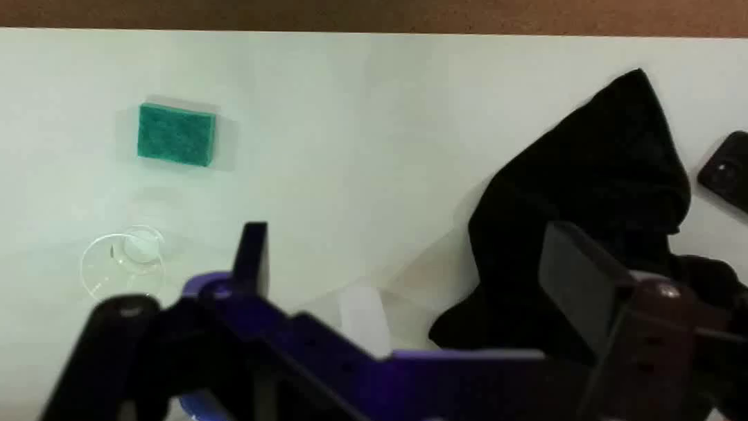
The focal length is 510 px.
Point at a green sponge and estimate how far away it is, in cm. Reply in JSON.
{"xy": [176, 135], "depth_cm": 57.9}
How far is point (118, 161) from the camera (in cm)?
60.6
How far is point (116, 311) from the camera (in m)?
0.10
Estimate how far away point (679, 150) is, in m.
0.61
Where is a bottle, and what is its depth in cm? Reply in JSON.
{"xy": [363, 320], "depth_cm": 58.0}
